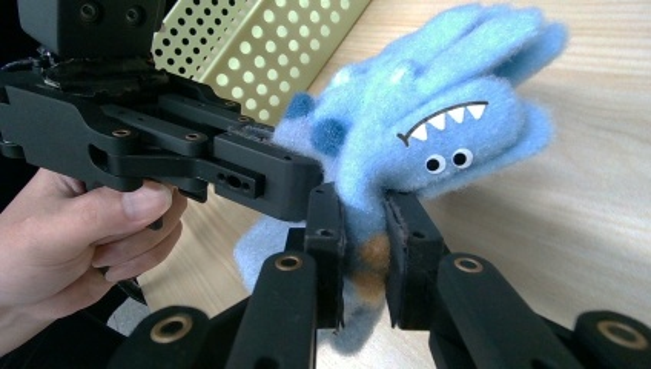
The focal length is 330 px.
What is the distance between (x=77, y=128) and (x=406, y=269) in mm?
121

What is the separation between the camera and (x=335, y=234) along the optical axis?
0.070m

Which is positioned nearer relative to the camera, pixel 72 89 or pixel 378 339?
pixel 72 89

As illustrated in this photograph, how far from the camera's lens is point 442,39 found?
0.300 ft

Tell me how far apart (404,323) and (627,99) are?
6.33 inches

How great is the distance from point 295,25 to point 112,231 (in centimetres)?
20.8

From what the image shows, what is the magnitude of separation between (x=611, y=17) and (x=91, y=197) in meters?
0.263

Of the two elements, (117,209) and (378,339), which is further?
(378,339)

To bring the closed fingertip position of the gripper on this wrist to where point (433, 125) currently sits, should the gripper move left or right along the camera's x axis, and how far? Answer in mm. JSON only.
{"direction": "right", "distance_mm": 18}

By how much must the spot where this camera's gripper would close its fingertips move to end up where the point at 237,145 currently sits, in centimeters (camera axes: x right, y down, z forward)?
(-4.0, -2.0, 0.6)

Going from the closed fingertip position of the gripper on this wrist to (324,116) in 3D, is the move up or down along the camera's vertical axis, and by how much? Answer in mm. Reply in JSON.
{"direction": "up", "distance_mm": 27}

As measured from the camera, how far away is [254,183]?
116mm

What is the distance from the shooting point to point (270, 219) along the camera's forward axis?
0.113 meters

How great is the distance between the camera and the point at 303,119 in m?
0.107

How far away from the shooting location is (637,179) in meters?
0.138

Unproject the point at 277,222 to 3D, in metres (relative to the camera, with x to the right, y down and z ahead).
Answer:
(-0.016, 0.013, 0.112)

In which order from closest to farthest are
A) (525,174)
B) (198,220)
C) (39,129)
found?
(39,129), (525,174), (198,220)

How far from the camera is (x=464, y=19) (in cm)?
9.0

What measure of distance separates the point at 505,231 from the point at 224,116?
14.3cm

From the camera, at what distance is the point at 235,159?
120mm

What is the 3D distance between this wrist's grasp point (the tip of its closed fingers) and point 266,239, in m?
0.030

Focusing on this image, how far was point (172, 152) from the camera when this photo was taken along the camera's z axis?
119 millimetres

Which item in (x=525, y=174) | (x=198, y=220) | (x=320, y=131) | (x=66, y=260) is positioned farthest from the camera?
(x=198, y=220)

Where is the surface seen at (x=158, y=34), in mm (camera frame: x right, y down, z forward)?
(-192, -173, 384)

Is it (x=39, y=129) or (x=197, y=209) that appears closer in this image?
(x=39, y=129)

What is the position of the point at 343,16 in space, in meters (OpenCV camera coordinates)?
(0.016, -0.149, 0.295)

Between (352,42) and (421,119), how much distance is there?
0.241 meters
